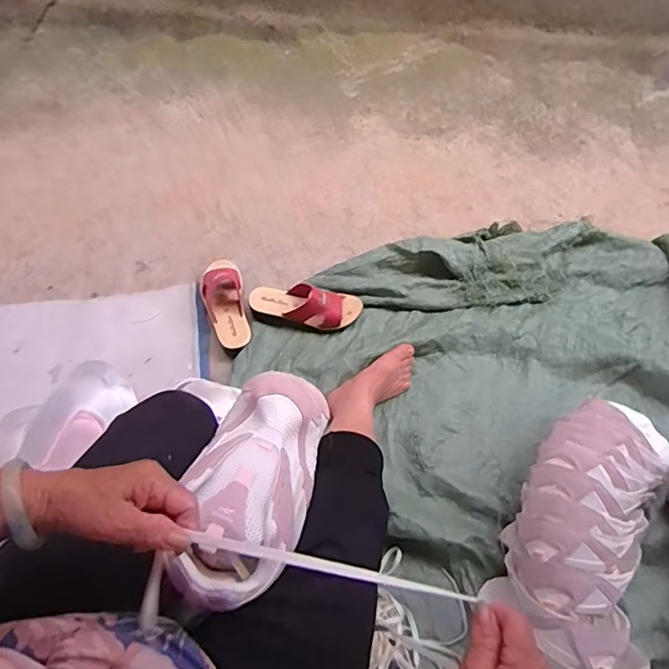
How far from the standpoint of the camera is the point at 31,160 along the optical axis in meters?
1.324

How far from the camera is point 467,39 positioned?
5.980 ft

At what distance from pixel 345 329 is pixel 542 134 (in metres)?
0.927

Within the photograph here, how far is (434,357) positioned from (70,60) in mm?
1375

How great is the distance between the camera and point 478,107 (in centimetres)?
159.0

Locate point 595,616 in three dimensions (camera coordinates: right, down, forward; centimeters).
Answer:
(37.1, 40.1, 75.8)

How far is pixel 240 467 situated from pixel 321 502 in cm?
12.4

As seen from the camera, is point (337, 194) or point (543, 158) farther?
point (543, 158)

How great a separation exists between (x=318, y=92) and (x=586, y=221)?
84.0cm

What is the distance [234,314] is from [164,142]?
0.597 m

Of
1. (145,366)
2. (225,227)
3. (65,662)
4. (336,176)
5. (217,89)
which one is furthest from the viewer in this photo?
(217,89)

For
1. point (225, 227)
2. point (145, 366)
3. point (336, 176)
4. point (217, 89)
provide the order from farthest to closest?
1. point (217, 89)
2. point (336, 176)
3. point (225, 227)
4. point (145, 366)

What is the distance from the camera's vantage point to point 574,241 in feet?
4.093

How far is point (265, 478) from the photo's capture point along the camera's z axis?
52.5cm

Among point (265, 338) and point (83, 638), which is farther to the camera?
point (265, 338)

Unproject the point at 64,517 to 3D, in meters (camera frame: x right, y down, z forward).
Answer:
(-0.189, 0.128, 0.372)

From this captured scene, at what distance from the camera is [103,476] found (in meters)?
0.392

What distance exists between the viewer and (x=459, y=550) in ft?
2.837

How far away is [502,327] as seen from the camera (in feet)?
3.653

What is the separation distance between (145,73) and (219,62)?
0.737 feet

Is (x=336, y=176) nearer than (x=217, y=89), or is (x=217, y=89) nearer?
(x=336, y=176)

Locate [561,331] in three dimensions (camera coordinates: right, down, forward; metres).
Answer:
(0.473, -0.007, 1.108)

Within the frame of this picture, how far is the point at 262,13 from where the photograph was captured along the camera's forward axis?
177.9cm
